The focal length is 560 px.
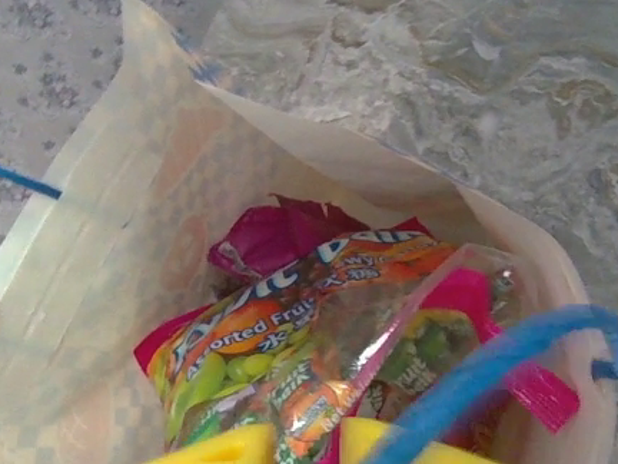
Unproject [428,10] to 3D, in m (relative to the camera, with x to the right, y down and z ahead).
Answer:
(0.108, -0.200, 0.507)

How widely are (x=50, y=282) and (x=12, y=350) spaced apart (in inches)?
1.43

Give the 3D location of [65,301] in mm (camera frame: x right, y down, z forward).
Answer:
(-124, 35, 282)

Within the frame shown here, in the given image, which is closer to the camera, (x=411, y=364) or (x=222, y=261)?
(x=411, y=364)

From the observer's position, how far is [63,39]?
591mm

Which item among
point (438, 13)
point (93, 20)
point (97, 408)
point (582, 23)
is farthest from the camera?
point (93, 20)

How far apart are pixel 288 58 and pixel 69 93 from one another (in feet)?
0.81

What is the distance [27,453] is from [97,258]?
103mm

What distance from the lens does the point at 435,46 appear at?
1.615 feet

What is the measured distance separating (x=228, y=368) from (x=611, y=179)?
30.3cm

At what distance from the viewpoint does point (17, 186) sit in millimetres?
606

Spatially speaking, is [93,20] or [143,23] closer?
[143,23]

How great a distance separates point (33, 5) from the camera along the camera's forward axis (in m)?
0.56

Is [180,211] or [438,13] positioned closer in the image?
[180,211]

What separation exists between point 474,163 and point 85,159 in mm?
299

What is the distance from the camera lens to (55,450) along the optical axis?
288 mm

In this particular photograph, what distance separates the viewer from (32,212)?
0.26 metres

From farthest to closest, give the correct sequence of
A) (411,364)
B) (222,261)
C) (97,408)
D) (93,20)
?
(93,20) → (222,261) → (97,408) → (411,364)

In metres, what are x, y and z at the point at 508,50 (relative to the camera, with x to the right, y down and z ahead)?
(0.162, -0.147, 0.456)

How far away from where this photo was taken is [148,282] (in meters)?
0.32

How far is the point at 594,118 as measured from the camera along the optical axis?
16.02 inches

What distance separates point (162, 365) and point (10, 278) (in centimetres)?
8.5

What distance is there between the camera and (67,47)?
0.60 meters
